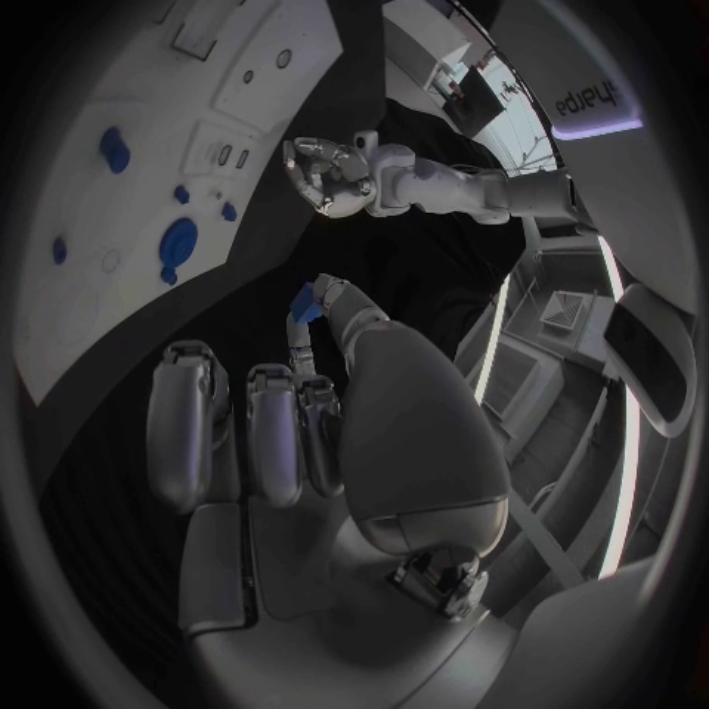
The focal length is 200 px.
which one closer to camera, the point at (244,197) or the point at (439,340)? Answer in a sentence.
That's the point at (244,197).
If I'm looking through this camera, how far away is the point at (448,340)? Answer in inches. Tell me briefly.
46 inches or so.
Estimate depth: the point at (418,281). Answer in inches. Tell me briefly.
Roughly 42 inches.
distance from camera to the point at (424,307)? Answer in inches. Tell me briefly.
Somewhere near 43 inches.
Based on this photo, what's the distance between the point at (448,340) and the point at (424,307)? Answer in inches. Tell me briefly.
Looks like 10 inches.
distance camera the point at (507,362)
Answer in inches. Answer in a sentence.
The point at (507,362) sits about 85 inches away.
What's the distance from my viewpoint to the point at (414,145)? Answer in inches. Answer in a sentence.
It's about 38 inches away.
